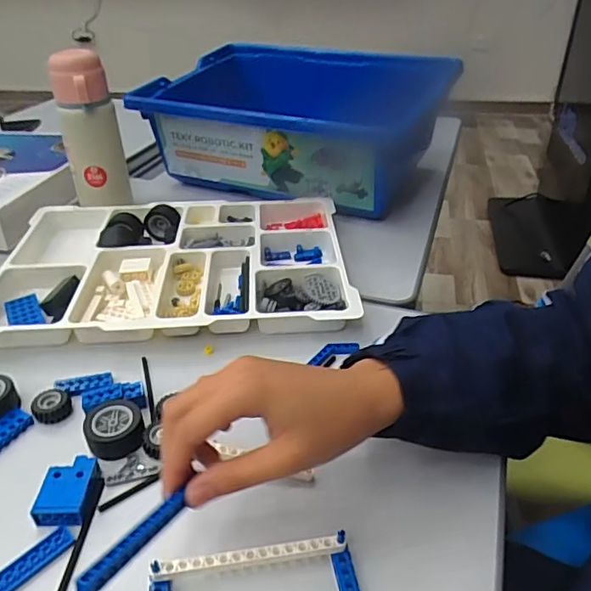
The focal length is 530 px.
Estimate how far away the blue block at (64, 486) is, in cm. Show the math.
Edges: (78, 455), (56, 526)
Real span ≈ 5.1 cm
Span in the image = √((78 − 56)² + (526 − 455)²) = 74 px
Depth = focal length × real span ÷ span in the image = 530 × 5.1 ÷ 74 = 36.5 cm
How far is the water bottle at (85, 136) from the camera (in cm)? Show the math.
Edges: (72, 48), (106, 206)
Real span ≈ 20.9 cm
Span in the image = √((106 − 72)² + (206 − 48)²) = 162 px
Depth = focal length × real span ÷ span in the image = 530 × 20.9 ÷ 162 = 68.4 cm
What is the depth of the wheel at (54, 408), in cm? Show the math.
Edges: (30, 407), (72, 407)
Real span ≈ 3.5 cm
Span in the image = 72 − 30 = 42 px
Depth = focal length × real span ÷ span in the image = 530 × 3.5 ÷ 42 = 44.2 cm
